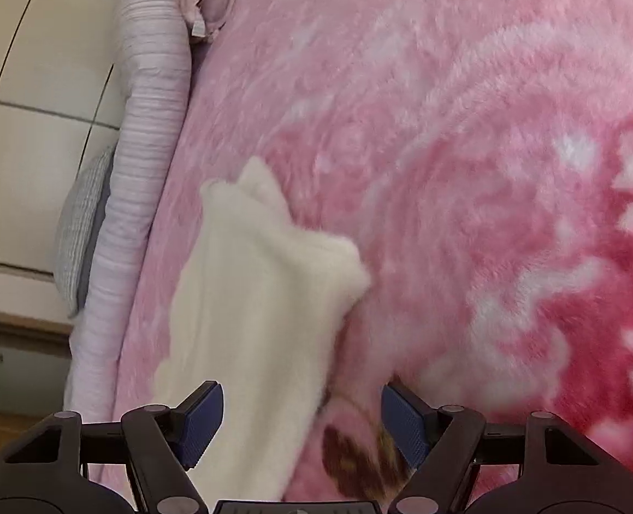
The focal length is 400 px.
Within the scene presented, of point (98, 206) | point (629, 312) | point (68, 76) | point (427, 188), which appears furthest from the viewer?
point (68, 76)

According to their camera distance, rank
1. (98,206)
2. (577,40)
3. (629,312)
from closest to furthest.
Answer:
1. (629,312)
2. (577,40)
3. (98,206)

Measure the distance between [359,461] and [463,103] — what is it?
166 mm

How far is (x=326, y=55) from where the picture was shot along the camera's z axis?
11.44 inches

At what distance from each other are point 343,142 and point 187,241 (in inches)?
12.49

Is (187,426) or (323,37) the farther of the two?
(323,37)

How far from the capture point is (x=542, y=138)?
0.12 metres

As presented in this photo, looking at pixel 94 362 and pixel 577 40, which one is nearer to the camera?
pixel 577 40

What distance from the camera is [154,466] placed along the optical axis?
0.07m

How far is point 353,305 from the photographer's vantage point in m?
0.20

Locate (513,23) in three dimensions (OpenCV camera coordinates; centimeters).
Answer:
(8.3, -10.0, 13.9)

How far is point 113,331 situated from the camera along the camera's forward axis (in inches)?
29.61

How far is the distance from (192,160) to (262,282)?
35.8cm

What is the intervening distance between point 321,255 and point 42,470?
0.17 metres

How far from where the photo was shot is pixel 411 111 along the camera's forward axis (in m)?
0.19

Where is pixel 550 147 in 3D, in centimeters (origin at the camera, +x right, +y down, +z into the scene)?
(7.8, -3.8, 11.8)

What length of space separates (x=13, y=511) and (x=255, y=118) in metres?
0.38

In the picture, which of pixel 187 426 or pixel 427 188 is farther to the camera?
pixel 427 188

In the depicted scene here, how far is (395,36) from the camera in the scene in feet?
0.71

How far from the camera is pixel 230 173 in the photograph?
40.4cm

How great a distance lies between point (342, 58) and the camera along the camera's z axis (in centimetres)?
26.8

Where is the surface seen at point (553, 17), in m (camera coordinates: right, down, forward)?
(0.093, -0.096, 0.121)

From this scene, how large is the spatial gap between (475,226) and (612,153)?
2.22 inches
